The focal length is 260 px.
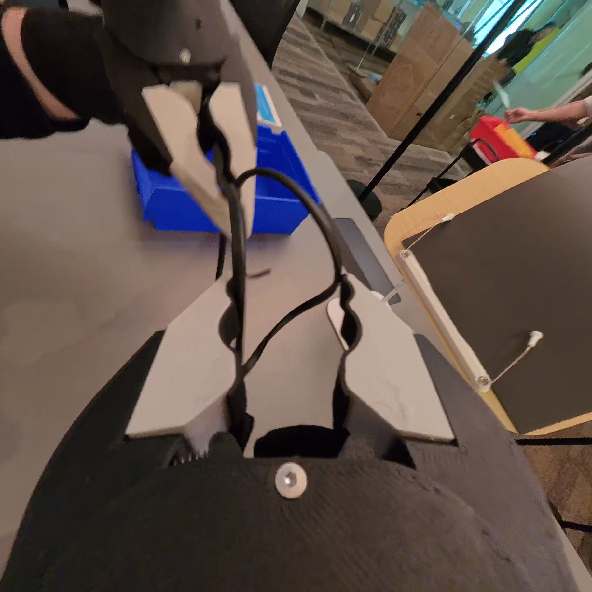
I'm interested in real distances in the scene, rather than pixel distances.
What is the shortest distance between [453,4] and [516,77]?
2161 mm

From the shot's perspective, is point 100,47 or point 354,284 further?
point 100,47

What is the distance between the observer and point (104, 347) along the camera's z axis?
1.051 feet

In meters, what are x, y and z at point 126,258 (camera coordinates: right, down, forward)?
(-0.255, -0.056, 0.388)

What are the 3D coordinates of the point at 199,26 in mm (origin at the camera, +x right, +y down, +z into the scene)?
(-61, -169, 167)

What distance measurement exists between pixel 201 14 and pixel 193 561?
0.254m

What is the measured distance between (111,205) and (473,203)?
56.1 centimetres

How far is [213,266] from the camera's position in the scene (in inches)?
17.58

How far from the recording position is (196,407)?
0.065 meters

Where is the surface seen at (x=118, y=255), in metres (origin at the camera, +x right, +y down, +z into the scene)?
(-0.265, -0.060, 0.385)

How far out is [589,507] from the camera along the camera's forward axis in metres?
1.576

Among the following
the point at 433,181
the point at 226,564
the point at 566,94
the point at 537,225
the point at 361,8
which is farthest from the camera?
the point at 361,8

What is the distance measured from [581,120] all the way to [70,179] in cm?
286.7

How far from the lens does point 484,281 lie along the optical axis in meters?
0.364

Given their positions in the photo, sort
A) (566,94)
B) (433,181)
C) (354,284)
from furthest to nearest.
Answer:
(566,94), (433,181), (354,284)

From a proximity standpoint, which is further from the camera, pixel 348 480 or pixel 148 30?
pixel 148 30

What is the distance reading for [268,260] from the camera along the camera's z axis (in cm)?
50.6

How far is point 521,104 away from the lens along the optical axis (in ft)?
10.247

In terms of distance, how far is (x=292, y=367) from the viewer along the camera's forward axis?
41.9 cm

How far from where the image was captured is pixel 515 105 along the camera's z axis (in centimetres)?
317.6

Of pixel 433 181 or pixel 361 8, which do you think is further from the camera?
pixel 361 8

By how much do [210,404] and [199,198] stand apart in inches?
6.12

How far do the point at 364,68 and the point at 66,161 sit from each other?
5.051 meters
